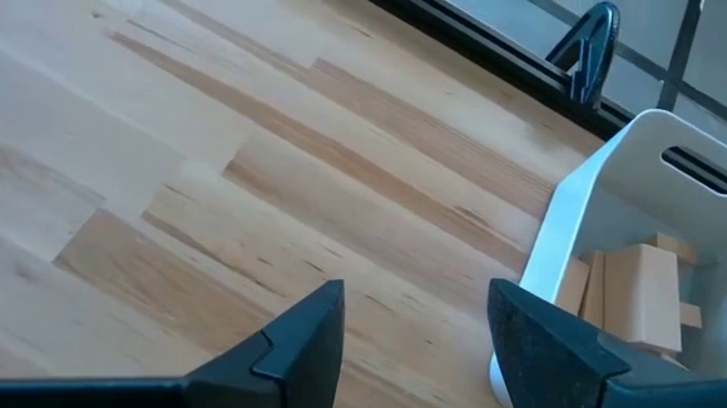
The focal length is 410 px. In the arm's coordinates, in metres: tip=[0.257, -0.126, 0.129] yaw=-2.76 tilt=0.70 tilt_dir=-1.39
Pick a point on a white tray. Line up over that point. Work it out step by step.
White tray: pixel (626, 250)
Where the gripper would land: (359, 331)
Gap right in the picture ≈ 0.176 m
Gap up in the picture ≈ 0.053 m
Picture right, in the arm's axes = (cos(yaw), sin(yaw)) = (cos(-2.76), sin(-2.76)) = (-0.928, -0.372)
Picture up, in the arm's axes = (-sin(yaw), cos(yaw)) = (0.372, -0.928)
Move = gap right × picture right + gap up × picture up = 0.176 × (-0.928, -0.372) + 0.053 × (0.372, -0.928) = (-0.144, -0.115) m
Target = tip + move = (0.257, -0.126) + (-0.144, -0.115) = (0.113, -0.241) m
Length of the move = √((-0.144)² + (-0.115)²) = 0.184 m
Lined up already (within 0.02 m)? 0.184 ≥ 0.02, so no
